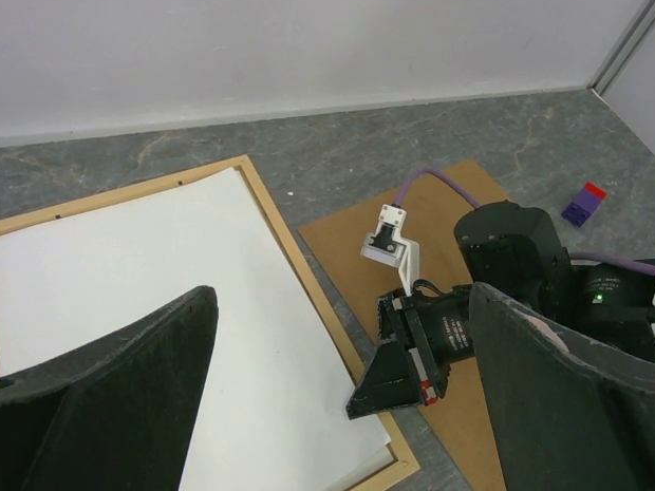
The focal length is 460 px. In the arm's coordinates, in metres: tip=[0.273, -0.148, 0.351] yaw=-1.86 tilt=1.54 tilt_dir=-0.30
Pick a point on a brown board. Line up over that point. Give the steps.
Brown board: pixel (363, 279)
Where the gripper would land: (290, 483)
Offset right in the image: about 0.074 m
Offset up in the image: about 0.220 m
Image right, in the arm's axes = (cos(yaw), sin(yaw)) = (cos(-1.86), sin(-1.86)) = (-0.285, -0.958)
Image up, in the arm's axes = (-sin(yaw), cos(yaw)) = (0.958, -0.285)
Move = offset right * image right + offset up * image up = 0.074 * (-0.285, -0.958) + 0.220 * (0.958, -0.285) = (0.190, -0.134) m
Goal = tip + move = (0.273, -0.148) + (0.190, -0.134) = (0.463, -0.282) m
Length of the move = sqrt(0.190^2 + (-0.134)^2) = 0.232 m
Lined up before moving (within 0.02 m)? 0.232 >= 0.02, so no
